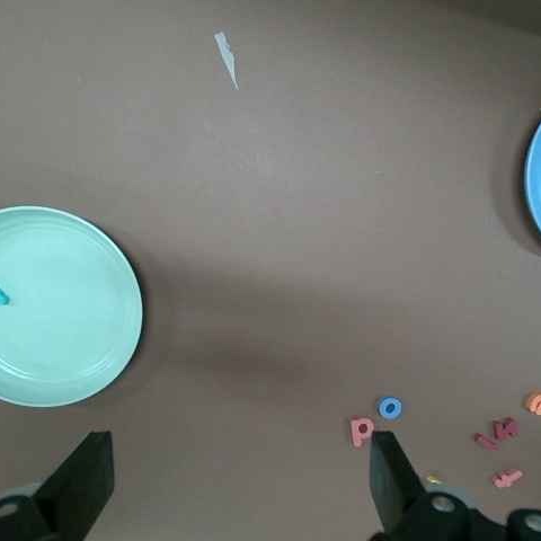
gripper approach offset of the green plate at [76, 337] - 0.28 metres
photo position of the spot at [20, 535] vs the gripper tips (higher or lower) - lower
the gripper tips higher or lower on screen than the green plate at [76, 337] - lower
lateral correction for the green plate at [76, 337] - left
